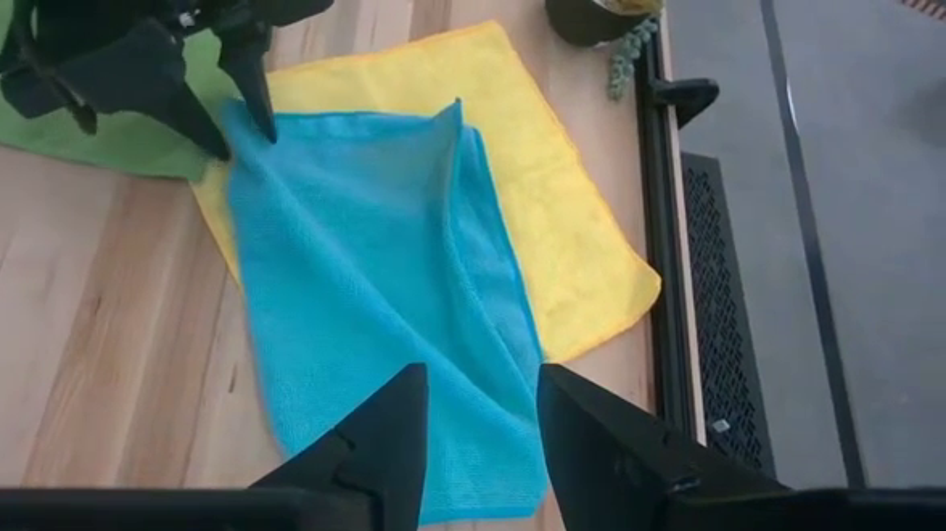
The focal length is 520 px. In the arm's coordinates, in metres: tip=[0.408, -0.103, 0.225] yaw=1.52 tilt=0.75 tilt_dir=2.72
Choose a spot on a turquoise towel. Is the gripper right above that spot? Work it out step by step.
Turquoise towel: pixel (383, 284)
Spot straight below the gripper: (328, 441)
Offset right in the image ≈ 0.029 m
Offset up in the image ≈ 0.104 m
Image right, in the arm's axes = (cos(yaw), sin(yaw)) = (cos(1.52), sin(1.52)) = (0.051, 0.999)
Image up, in the arm's axes = (-sin(yaw), cos(yaw)) = (-0.999, 0.051)
Move = offset right × image right + offset up × image up = 0.029 × (0.051, 0.999) + 0.104 × (-0.999, 0.051) = (-0.102, 0.034) m
New position = tip + move = (0.408, -0.103) + (-0.102, 0.034) = (0.306, -0.069) m
Length of the move = √((-0.102)² + 0.034²) = 0.108 m
Lined up (within 0.02 m)? 0.108 ≥ 0.02, so no
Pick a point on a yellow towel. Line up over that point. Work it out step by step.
Yellow towel: pixel (589, 280)
Spot straight below the gripper: (328, 441)
Offset right in the image ≈ 0.198 m
Offset up in the image ≈ 0.128 m
Image right, in the arm's axes = (cos(yaw), sin(yaw)) = (cos(1.52), sin(1.52)) = (0.051, 0.999)
Image up, in the arm's axes = (-sin(yaw), cos(yaw)) = (-0.999, 0.051)
Move = offset right × image right + offset up × image up = 0.198 × (0.051, 0.999) + 0.128 × (-0.999, 0.051) = (-0.118, 0.204) m
New position = tip + move = (0.408, -0.103) + (-0.118, 0.204) = (0.290, 0.101) m
Length of the move = √((-0.118)² + 0.204²) = 0.236 m
Lined up before moving (within 0.02 m)? 0.236 ≥ 0.02, so no
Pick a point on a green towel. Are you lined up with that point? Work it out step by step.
Green towel: pixel (135, 147)
Spot straight below the gripper: (328, 441)
Offset right in the image ≈ -0.138 m
Offset up in the image ≈ 0.180 m
Image right, in the arm's axes = (cos(yaw), sin(yaw)) = (cos(1.52), sin(1.52)) = (0.051, 0.999)
Image up, in the arm's axes = (-sin(yaw), cos(yaw)) = (-0.999, 0.051)
Move = offset right × image right + offset up × image up = -0.138 × (0.051, 0.999) + 0.180 × (-0.999, 0.051) = (-0.187, -0.129) m
New position = tip + move = (0.408, -0.103) + (-0.187, -0.129) = (0.221, -0.232) m
Length of the move = √((-0.187)² + (-0.129)²) = 0.227 m
Lined up (within 0.02 m)? 0.227 ≥ 0.02, so no
